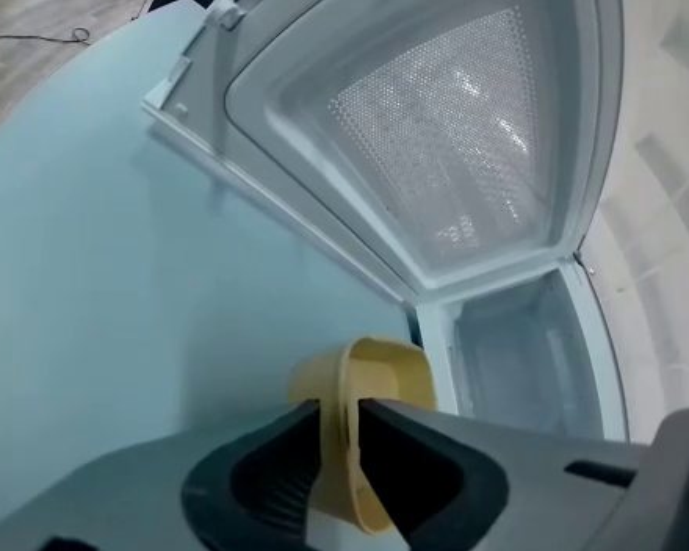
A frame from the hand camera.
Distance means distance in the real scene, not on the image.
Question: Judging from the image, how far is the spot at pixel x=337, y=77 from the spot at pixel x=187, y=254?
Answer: 11.9 cm

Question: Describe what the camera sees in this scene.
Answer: A gripper with two dark fingers is around the edge of a yellow container on a light blue surface. Beside it is a microwave with its door wide open, and a pale wall is visible on the right. A bit of floor with a dark cable shows in the top left corner.

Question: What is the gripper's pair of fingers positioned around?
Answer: The wall of the yellow container

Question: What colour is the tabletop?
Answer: Light blue

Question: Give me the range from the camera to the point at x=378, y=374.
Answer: 19.3 cm

